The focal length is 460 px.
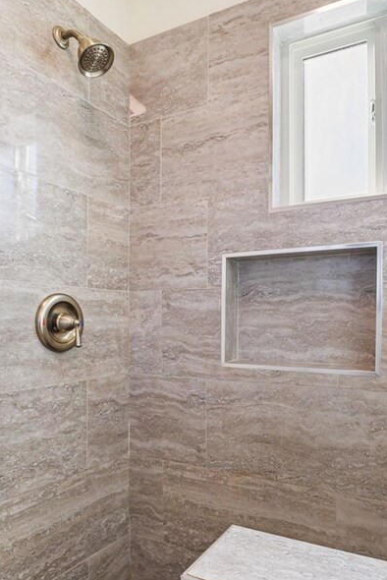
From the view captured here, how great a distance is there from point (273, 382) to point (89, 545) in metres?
0.90

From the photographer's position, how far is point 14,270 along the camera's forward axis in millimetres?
1401

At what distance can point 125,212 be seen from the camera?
6.22 feet

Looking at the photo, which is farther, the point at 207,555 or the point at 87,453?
the point at 87,453

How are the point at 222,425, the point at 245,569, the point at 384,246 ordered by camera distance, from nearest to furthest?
the point at 245,569, the point at 384,246, the point at 222,425

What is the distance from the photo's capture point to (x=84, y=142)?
1.70 m

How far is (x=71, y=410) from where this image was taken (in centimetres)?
160

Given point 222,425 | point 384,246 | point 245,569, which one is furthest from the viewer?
point 222,425

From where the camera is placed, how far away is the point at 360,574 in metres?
1.01

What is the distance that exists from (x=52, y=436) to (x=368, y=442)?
102 centimetres

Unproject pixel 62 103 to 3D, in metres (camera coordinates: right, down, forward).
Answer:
(-0.45, -0.64, 1.61)

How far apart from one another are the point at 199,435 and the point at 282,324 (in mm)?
521

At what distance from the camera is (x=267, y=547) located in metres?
1.13

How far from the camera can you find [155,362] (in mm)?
1833

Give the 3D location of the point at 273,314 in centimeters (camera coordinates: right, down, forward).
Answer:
(29, 9, 168)

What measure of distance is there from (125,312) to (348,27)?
51.8 inches

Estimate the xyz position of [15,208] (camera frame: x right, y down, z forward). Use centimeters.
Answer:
(-55, -25, 141)

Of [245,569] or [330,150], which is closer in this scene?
[245,569]

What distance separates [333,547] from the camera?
4.84 feet

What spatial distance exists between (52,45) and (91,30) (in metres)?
0.26

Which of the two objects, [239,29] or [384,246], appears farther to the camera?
[239,29]

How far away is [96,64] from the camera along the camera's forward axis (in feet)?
5.09

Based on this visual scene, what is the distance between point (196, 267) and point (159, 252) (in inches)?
7.3
